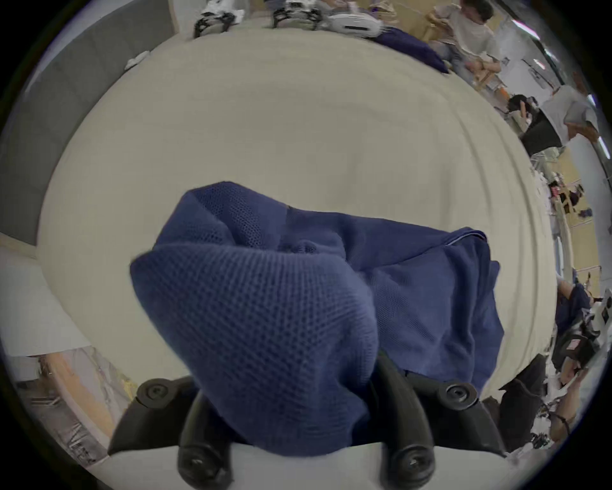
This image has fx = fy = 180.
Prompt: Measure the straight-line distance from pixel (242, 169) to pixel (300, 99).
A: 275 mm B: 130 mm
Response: B

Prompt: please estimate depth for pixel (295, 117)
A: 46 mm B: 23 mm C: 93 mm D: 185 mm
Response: D

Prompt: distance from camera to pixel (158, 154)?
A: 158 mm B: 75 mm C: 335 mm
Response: A

